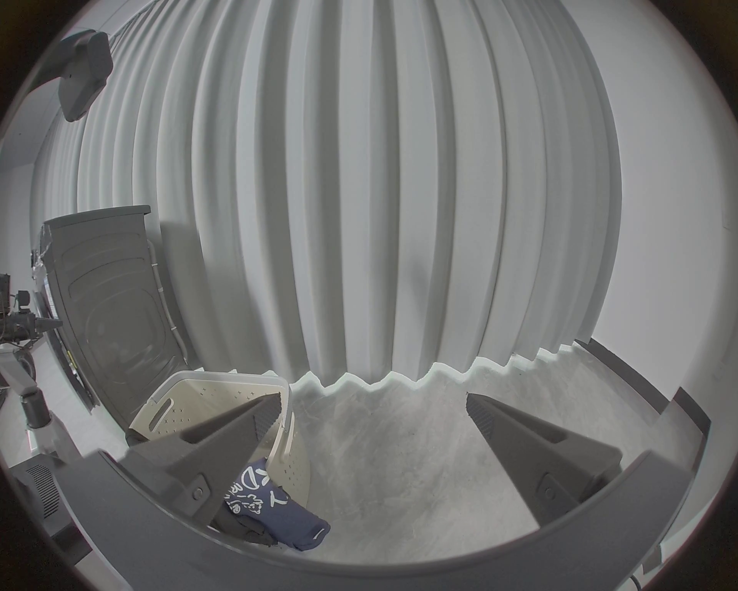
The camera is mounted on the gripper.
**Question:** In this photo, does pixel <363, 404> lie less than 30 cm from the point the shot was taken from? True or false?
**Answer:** false

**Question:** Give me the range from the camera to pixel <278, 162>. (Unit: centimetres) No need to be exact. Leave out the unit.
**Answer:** 57

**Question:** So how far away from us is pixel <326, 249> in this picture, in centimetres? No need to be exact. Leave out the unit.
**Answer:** 66

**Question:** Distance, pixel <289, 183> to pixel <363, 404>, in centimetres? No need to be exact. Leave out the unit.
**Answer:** 88

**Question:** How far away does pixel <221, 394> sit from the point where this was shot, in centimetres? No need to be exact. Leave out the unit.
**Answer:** 44

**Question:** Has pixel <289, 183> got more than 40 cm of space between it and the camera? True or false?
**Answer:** true

